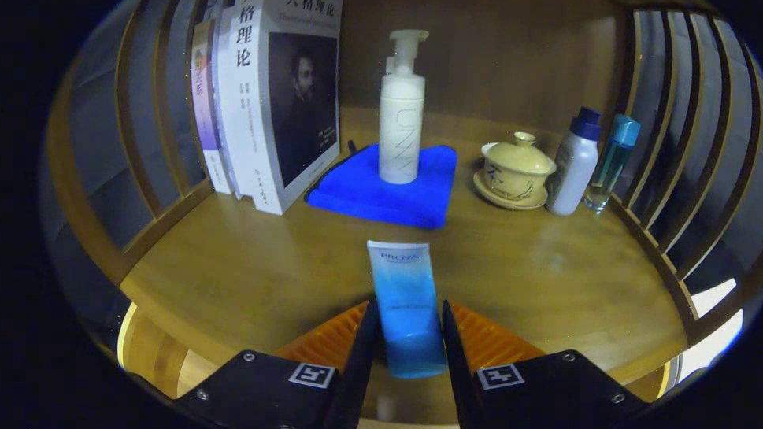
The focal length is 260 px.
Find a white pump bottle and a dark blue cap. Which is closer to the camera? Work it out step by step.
White pump bottle: pixel (401, 116), depth ≈ 22.6 cm
Dark blue cap: pixel (586, 125), depth ≈ 20.0 cm
Compare the depths: 20.0 < 22.6
Closer to the camera: dark blue cap
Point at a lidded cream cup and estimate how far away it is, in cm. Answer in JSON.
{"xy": [516, 167], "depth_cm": 22.8}
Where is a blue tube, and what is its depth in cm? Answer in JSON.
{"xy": [404, 305], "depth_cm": 12.9}
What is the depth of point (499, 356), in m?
0.08
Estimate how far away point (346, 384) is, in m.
0.06
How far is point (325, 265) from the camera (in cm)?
18.4
